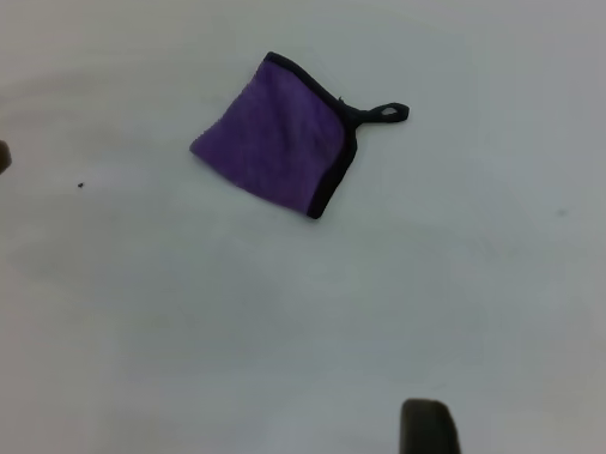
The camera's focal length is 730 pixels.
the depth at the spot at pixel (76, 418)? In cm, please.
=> 47.1 cm
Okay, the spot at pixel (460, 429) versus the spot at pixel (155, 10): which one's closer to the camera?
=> the spot at pixel (460, 429)
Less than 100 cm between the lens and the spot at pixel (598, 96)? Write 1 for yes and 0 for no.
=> 1
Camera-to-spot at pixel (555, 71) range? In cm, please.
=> 63.6 cm
